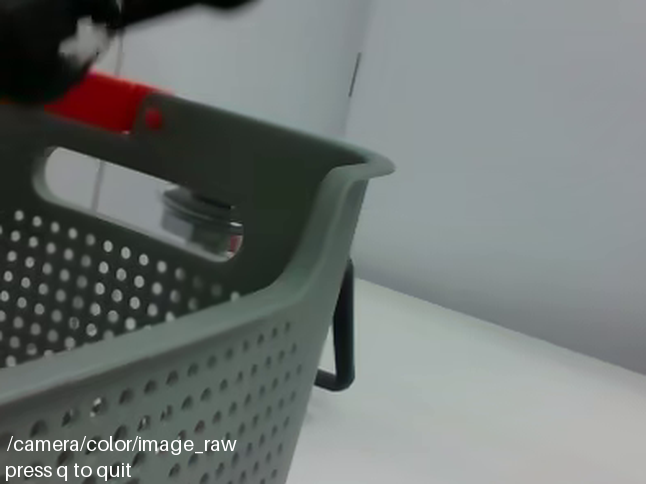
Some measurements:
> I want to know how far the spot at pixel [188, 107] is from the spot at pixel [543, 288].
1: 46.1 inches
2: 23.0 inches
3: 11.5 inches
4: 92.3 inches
2: 23.0 inches
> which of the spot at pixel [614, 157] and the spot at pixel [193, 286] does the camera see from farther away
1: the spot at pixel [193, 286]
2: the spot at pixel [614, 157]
2: the spot at pixel [614, 157]
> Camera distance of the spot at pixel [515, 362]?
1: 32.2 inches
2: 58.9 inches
1: 32.2 inches
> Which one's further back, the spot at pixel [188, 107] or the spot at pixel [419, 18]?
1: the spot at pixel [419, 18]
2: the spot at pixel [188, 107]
1: the spot at pixel [419, 18]
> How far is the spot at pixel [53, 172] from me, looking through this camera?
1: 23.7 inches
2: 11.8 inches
1: 23.7 inches
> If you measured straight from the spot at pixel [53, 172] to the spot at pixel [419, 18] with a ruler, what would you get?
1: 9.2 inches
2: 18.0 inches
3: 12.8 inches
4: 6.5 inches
2: 18.0 inches
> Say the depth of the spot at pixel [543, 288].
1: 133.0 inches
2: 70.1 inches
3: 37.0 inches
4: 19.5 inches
3: 37.0 inches
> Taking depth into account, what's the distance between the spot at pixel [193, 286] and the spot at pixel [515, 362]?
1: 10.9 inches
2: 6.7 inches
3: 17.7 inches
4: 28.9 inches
3: 17.7 inches
